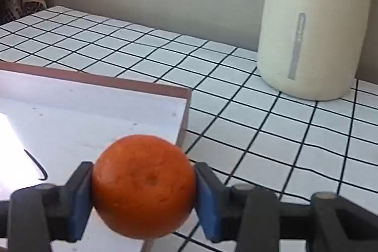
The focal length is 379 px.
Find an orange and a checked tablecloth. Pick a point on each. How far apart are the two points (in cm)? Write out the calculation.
Orange: at (144, 185), depth ≈ 11.6 cm
Checked tablecloth: at (255, 92), depth ≈ 43.8 cm
Difference in the image plane ≈ 13.3 cm
Depth difference = 43.8 - 11.6 = 32.2 cm
Distance = √(difference in the image plane² + depth difference²) = √(13.3² + 32.2²) = 34.8 cm
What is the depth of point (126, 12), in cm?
68.9
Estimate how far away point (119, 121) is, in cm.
37.3
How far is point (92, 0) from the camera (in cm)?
72.4
